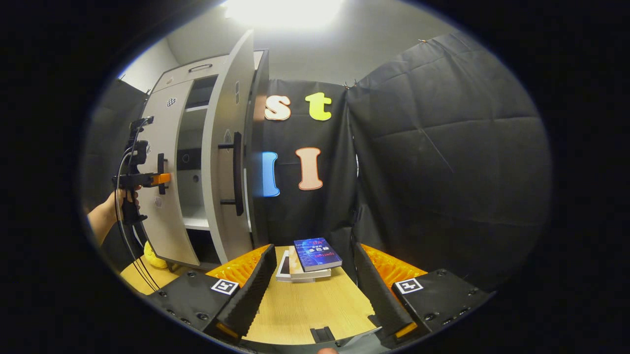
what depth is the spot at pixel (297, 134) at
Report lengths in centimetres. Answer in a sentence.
The depth of the spot at pixel (297, 134) is 39.0 centimetres.

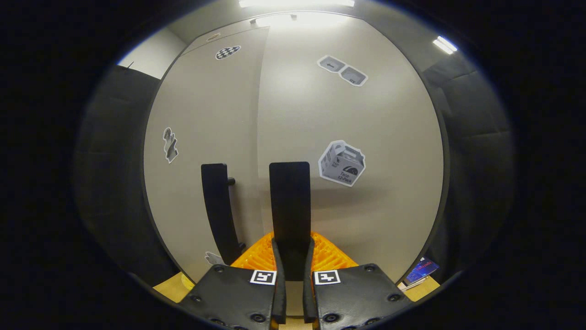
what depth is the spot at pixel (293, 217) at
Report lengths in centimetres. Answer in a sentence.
The depth of the spot at pixel (293, 217) is 10.4 centimetres.

